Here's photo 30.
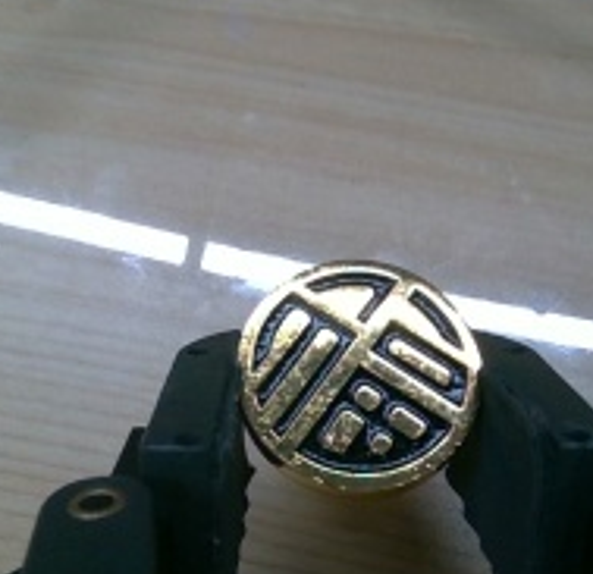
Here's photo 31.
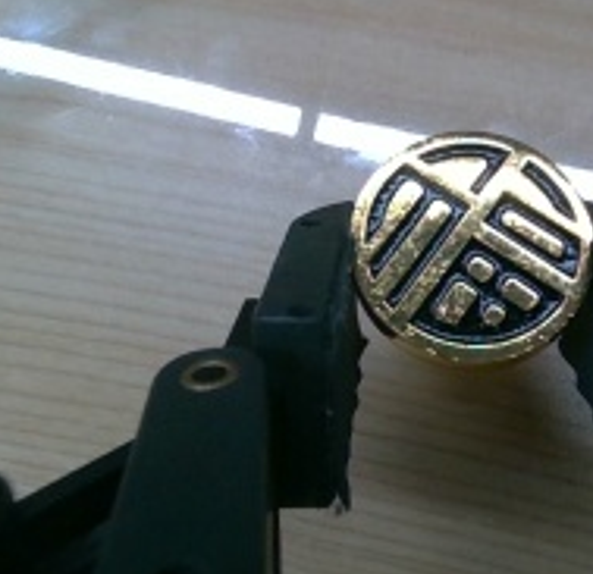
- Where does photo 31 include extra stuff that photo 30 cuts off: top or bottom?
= bottom
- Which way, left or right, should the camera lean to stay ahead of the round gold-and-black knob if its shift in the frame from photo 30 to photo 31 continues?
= right
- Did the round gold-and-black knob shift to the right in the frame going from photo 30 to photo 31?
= yes
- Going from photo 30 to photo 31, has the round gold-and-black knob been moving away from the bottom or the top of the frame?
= the bottom
